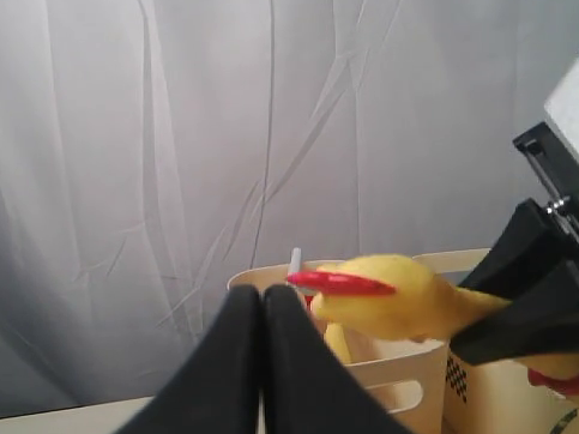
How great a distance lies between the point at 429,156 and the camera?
34.21 inches

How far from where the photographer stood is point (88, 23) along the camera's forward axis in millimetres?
719

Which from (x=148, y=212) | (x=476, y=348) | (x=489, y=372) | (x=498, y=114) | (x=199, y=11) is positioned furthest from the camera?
(x=498, y=114)

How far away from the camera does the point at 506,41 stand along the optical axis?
0.837m

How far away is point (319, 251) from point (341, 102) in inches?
8.65

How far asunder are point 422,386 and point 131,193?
1.503ft

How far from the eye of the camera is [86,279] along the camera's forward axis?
32.61 inches

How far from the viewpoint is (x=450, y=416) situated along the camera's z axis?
0.641 metres

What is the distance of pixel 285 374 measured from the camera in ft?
0.279

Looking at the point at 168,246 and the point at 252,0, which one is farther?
the point at 168,246

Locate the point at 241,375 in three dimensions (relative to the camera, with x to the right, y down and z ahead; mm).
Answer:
(-7, 22, 84)

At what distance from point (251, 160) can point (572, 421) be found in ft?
1.551

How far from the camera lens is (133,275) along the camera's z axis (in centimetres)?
83.6

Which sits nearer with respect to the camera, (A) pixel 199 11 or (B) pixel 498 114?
(A) pixel 199 11

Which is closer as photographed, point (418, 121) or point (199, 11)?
point (199, 11)

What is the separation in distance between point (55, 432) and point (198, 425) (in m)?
0.656

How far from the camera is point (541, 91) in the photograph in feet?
2.863

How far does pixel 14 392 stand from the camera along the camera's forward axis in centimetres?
92.2

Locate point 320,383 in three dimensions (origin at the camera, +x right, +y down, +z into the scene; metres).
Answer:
(0.004, 0.022, 0.083)

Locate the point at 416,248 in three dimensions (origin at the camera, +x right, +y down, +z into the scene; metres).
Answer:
(0.191, 0.047, 0.910)

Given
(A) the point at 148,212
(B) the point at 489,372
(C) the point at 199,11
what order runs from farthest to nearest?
1. (A) the point at 148,212
2. (C) the point at 199,11
3. (B) the point at 489,372

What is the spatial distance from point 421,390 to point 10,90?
0.594 meters

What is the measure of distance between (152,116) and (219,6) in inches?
6.65
